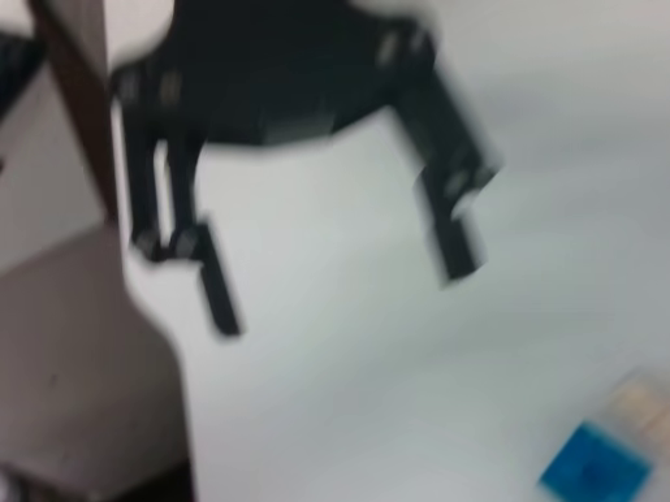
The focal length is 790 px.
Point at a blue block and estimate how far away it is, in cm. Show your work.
Location: (596, 475)
Opposite edges: (562, 449), (631, 501)
Apparent size = √((631 - 562)² + (501 - 449)²) = 86 px
Real size ≈ 3.2 cm
Depth = focal length · real size / apparent size = 790 · 3.2 / 86 = 29.4 cm
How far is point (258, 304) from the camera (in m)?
0.389
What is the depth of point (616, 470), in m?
0.308
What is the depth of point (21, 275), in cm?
72.2
